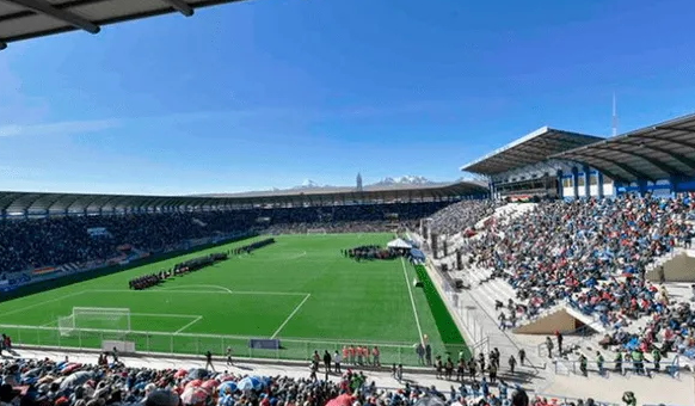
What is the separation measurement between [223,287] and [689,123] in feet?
103

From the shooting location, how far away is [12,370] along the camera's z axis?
10.5m

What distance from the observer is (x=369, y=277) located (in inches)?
1302

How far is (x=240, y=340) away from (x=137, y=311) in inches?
427

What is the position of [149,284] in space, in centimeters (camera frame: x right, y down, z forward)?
(-1640, 679, 3141)

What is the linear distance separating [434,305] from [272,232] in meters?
58.1

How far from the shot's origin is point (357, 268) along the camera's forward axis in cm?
3755

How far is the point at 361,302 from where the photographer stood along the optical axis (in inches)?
1002

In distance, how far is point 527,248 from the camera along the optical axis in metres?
29.1

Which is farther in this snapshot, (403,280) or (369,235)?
(369,235)

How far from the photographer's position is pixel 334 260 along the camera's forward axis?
4244cm

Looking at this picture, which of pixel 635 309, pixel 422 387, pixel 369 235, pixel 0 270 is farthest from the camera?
pixel 369 235

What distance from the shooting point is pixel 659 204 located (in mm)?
27077

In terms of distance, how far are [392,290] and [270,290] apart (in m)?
9.27

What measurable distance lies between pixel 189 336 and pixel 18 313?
16.5 m

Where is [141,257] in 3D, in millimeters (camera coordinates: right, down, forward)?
(-27239, 7191, 50000)

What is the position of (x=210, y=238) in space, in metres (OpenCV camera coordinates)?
(-24.50, 6.32, 68.06)

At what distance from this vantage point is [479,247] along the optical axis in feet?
119

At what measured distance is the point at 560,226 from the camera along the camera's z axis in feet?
103

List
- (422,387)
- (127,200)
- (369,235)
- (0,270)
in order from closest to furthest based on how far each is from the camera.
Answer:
(422,387) < (0,270) < (127,200) < (369,235)

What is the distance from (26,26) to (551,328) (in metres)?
22.5

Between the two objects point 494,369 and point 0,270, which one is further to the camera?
point 0,270
